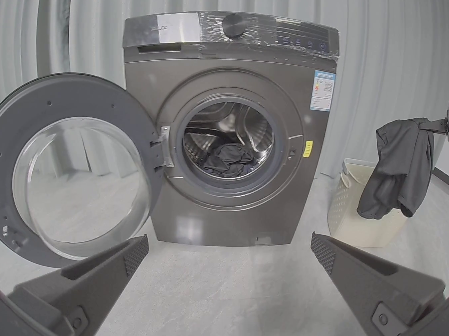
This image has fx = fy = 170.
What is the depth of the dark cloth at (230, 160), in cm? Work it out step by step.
Real span ≈ 19.3 cm
Edge pixels: (205, 160), (252, 160)
Span in the image = 252 - 205 = 47 px
Distance = focal length * real span / span in the image = 170 * 19.3 / 47 = 69.8 cm
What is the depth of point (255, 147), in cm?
79.4
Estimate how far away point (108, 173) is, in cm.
112.6
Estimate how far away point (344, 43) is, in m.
0.821
